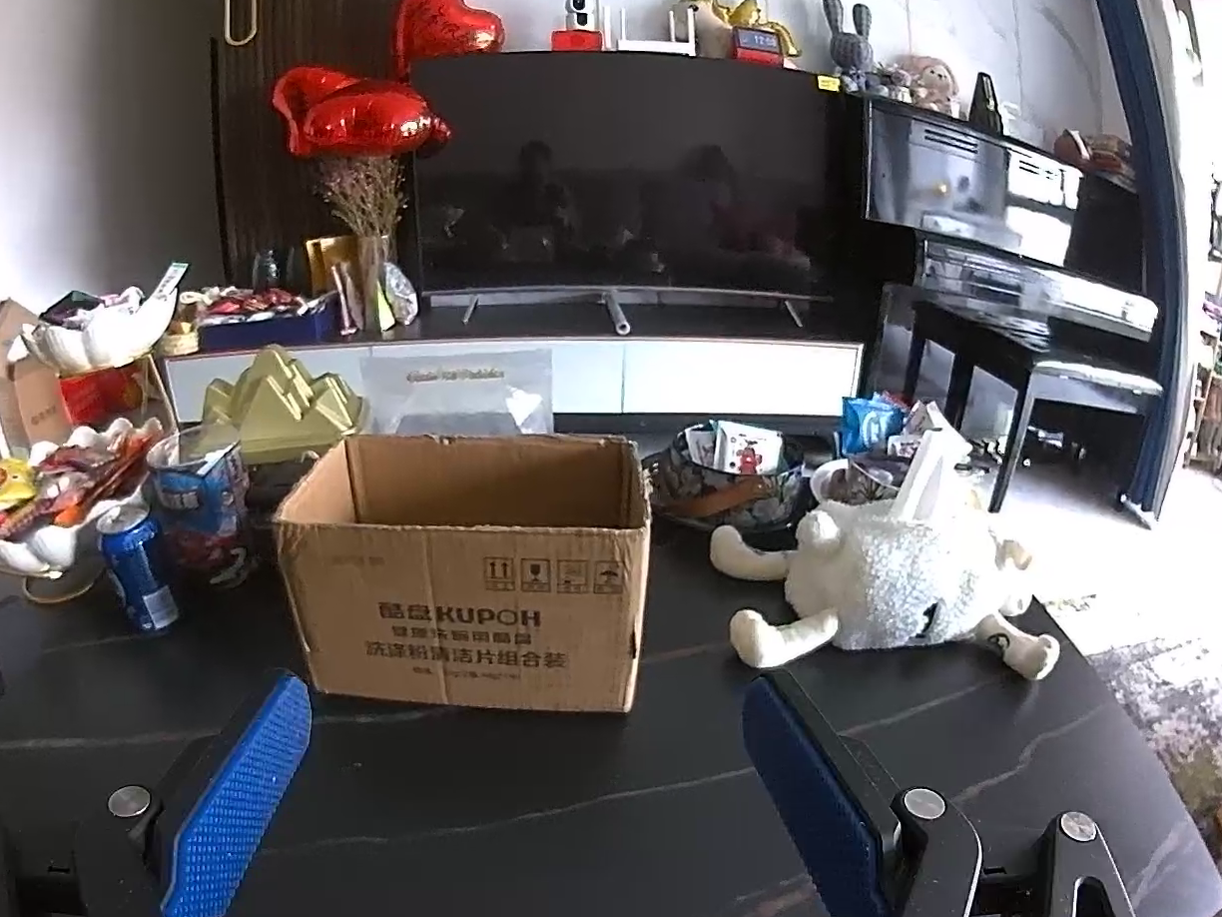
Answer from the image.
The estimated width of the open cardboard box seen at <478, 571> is 9.1 inches.
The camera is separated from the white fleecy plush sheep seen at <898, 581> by 16.3 inches.
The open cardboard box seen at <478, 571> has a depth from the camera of 14.2 inches.
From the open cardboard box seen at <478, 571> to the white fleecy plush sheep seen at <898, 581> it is 12.7 inches.
